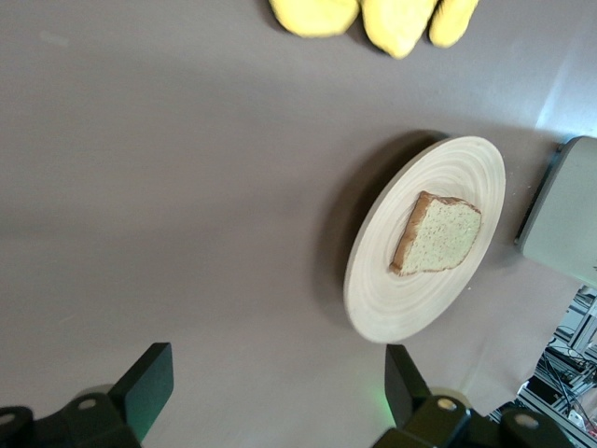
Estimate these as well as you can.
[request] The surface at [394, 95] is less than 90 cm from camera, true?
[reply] Yes
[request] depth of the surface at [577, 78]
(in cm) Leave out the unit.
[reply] 59.6
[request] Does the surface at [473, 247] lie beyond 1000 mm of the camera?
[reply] No
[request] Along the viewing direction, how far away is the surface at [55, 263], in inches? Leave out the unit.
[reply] 10.2
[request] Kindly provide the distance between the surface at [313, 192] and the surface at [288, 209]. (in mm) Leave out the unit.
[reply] 33
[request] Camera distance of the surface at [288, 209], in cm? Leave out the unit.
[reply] 36.1
